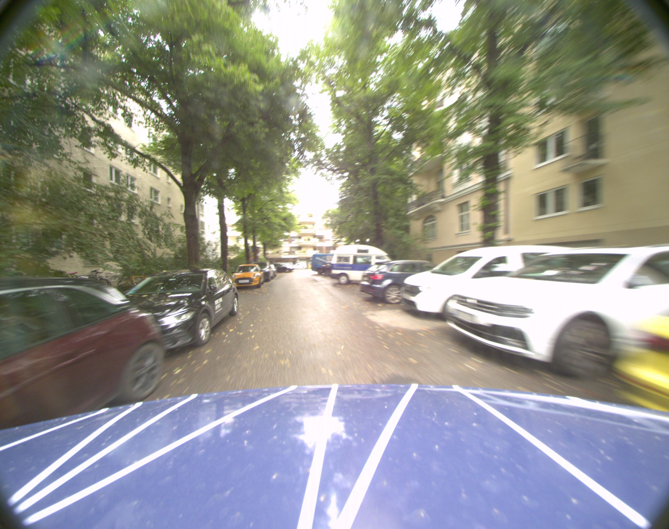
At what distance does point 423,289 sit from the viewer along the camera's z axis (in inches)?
221

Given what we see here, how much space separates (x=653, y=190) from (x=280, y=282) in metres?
18.8

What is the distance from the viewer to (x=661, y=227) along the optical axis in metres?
8.54

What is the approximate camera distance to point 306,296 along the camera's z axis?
34.8ft

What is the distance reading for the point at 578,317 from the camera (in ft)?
9.02

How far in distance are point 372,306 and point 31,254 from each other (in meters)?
9.02

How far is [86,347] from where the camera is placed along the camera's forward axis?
7.04 feet

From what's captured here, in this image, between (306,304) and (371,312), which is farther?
(306,304)

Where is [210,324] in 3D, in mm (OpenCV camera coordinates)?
(-2613, 1202, 4904)

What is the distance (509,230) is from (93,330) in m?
18.3

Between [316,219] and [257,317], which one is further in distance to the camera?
[316,219]

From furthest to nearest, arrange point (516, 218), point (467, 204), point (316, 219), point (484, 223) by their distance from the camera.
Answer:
point (316, 219), point (467, 204), point (516, 218), point (484, 223)

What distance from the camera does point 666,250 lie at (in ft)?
27.7

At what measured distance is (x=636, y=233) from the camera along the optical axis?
915cm

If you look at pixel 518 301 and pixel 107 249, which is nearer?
pixel 518 301

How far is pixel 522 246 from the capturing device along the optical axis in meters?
13.8

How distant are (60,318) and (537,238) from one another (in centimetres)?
1736

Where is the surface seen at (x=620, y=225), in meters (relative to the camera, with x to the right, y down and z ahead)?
(11.61, -1.71, 9.57)

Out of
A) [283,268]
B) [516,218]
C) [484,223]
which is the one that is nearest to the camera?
[484,223]

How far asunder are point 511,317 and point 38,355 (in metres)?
4.74

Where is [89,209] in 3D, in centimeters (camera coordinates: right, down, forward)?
(-727, -171, 693)

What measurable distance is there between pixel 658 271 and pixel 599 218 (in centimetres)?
1063

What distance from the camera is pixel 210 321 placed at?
4.93 m
